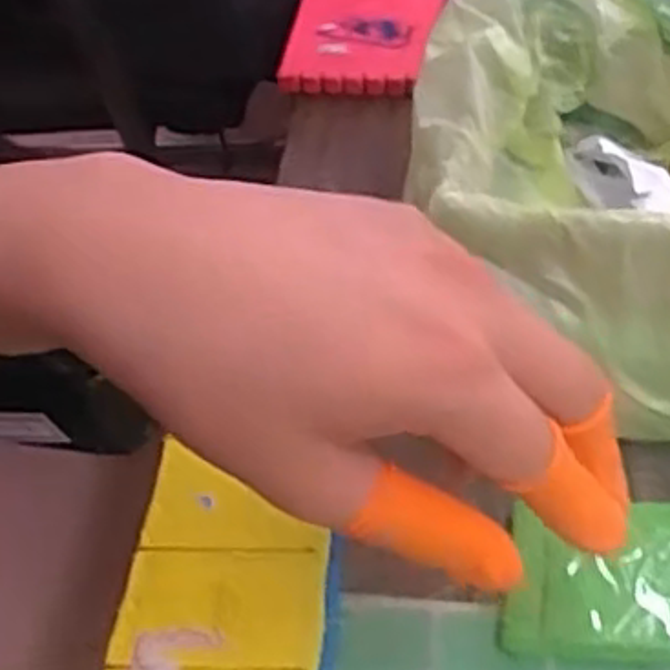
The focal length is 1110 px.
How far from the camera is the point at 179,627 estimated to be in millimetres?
361

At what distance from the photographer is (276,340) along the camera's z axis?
26.9 cm

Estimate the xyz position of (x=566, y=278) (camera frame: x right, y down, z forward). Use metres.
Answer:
(0.081, -0.020, 0.377)

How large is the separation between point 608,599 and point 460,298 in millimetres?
138

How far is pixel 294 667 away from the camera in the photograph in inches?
13.65

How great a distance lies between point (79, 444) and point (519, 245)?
0.155 metres

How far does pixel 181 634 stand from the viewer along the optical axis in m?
0.359

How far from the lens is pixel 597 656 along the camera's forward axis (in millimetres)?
355

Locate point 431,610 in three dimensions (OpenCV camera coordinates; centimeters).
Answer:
(3.4, 9.2, 38.0)

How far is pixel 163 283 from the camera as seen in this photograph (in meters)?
0.269

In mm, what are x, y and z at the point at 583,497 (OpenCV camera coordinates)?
(70, 45, 309)

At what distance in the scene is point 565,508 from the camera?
309 millimetres

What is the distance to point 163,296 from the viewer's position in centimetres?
27.0

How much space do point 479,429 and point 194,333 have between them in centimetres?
7.4

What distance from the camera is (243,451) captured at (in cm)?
28.4
